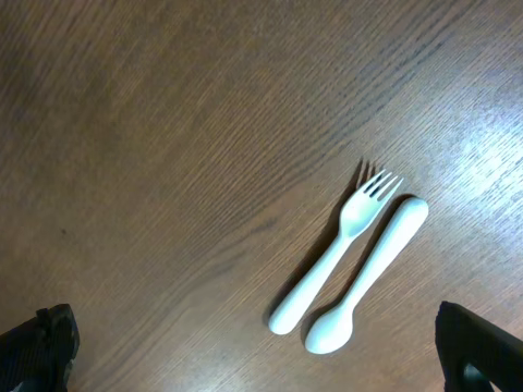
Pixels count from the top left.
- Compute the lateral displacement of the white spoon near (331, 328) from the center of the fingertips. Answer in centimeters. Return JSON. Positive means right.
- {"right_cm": 6.9}
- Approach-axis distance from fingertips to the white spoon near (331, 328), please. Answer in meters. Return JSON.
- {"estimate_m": 0.148}
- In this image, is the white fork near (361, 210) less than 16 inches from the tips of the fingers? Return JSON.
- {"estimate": true}
